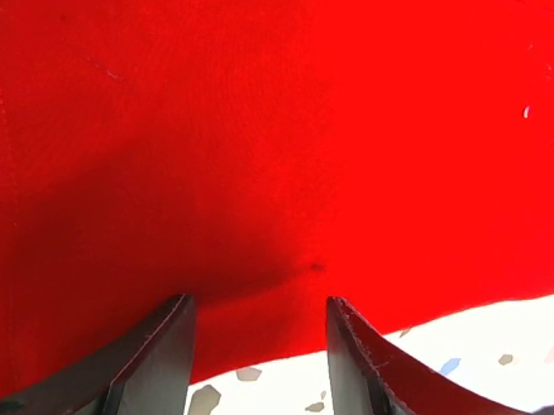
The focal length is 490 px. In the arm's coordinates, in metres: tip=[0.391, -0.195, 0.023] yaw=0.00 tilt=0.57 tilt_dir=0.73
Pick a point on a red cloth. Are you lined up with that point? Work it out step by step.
Red cloth: at (270, 114)
Spot straight below the gripper: (247, 290)
Error right in the picture: about 0.007 m
Error up in the picture: about 0.055 m
Picture right, in the arm's axes = (cos(yaw), sin(yaw)) = (cos(0.00), sin(0.00)) = (1.000, 0.000)
Picture up, in the arm's axes = (-sin(yaw), cos(yaw)) = (0.000, 1.000)
Move = error right * picture right + error up * picture up = 0.007 * (1.000, 0.000) + 0.055 * (0.000, 1.000) = (0.007, 0.055) m
Target = tip + move = (0.391, -0.195) + (0.007, 0.055) = (0.398, -0.140) m
Distance to move = sqrt(0.007^2 + 0.055^2) = 0.055 m
Lined up (within 0.02 m)? 0.055 >= 0.02, so no
